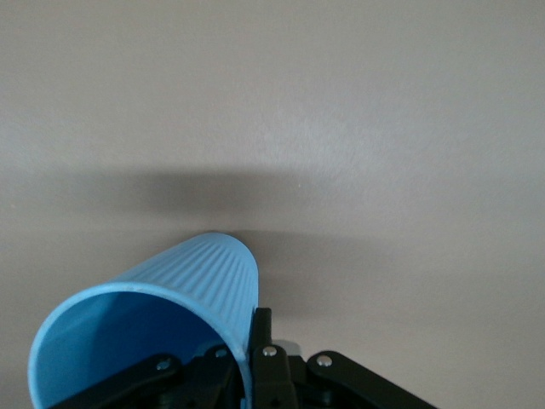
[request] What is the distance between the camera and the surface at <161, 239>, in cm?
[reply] 23.1 centimeters
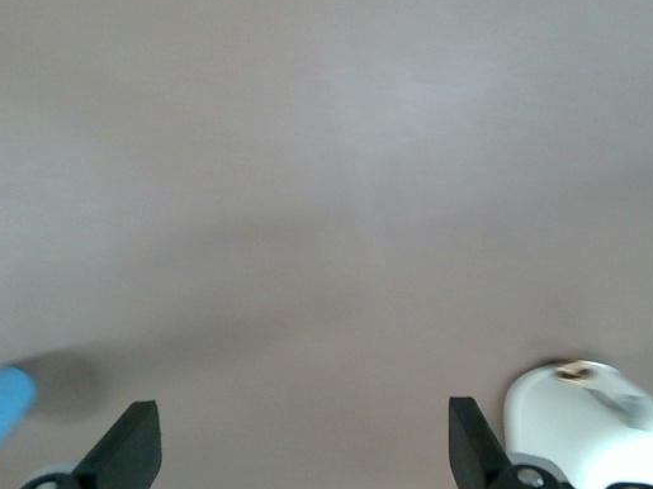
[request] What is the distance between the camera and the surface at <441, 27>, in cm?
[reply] 50.6 centimeters
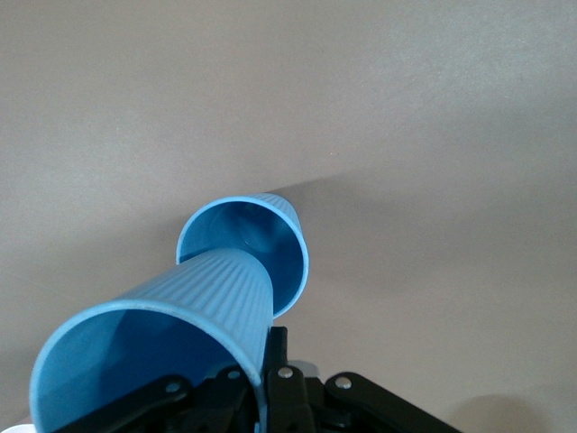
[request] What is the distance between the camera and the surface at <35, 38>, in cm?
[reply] 29.7 centimeters
